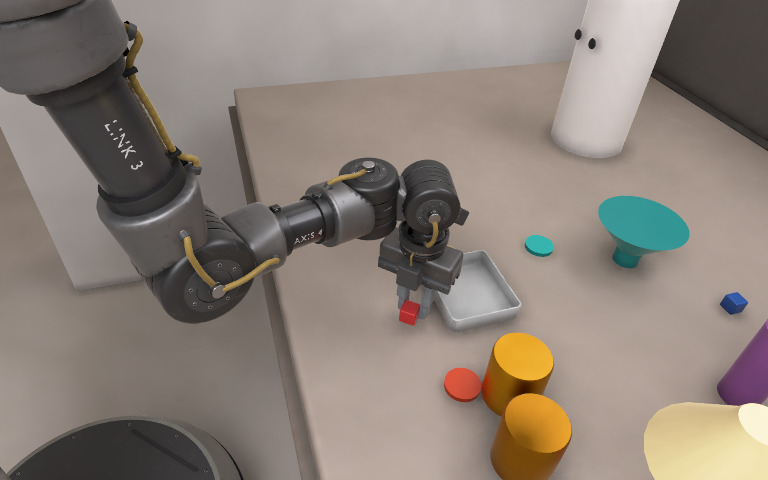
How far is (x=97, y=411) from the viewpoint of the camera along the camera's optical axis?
1.489m

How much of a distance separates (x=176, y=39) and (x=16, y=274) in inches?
42.26

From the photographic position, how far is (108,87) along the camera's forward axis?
38.5 cm

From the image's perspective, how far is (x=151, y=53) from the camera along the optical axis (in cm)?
141.4

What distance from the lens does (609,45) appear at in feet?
3.601

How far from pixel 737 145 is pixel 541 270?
763 millimetres

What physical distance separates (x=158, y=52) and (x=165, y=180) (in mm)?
1136

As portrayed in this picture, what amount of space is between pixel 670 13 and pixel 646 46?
7.0 centimetres

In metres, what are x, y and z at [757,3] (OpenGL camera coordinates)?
(0.912, 0.577, -1.316)

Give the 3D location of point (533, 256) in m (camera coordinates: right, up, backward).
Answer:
(0.272, -0.030, -0.981)

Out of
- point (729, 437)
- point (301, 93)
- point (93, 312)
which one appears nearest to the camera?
point (729, 437)

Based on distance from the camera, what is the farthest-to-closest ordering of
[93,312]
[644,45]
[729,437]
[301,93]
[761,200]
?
[93,312] > [301,93] > [761,200] > [644,45] > [729,437]

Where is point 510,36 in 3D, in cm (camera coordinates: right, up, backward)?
(39.8, 64.1, -169.8)

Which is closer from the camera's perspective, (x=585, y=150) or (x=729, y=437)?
(x=729, y=437)

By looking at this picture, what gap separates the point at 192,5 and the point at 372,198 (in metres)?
1.026

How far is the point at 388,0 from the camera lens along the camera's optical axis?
1.511 metres

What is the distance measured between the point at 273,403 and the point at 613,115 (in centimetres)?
115.8

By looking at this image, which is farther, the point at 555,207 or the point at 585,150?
the point at 585,150

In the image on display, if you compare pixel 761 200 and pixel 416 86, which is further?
pixel 416 86

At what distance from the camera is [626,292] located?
0.922 m

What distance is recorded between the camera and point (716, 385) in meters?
0.786

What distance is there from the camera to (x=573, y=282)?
3.066 feet

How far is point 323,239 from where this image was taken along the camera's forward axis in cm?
63.1
